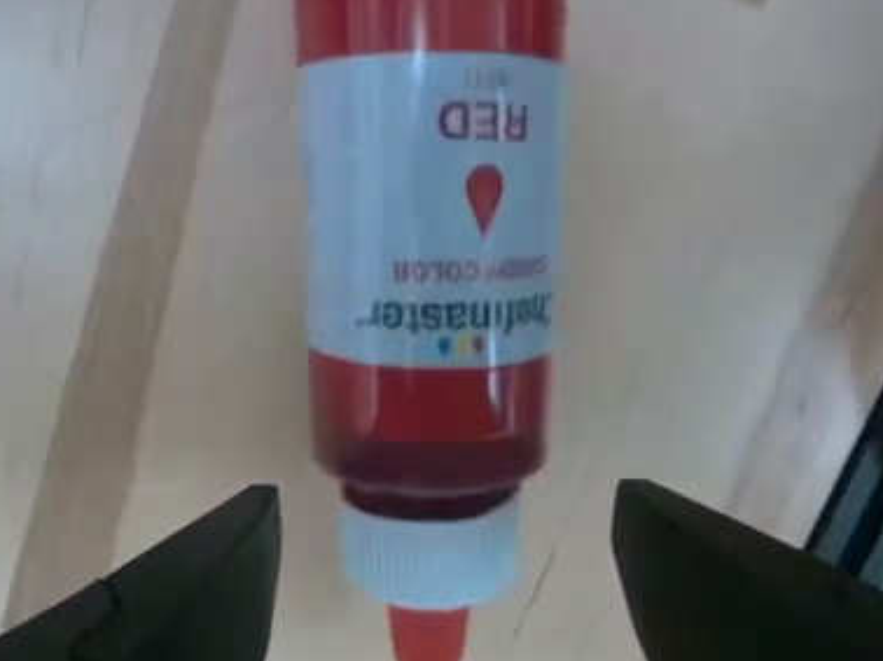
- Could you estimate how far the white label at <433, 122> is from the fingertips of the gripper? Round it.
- 0.05 meters.
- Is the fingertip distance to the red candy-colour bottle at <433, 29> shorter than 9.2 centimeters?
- Yes.
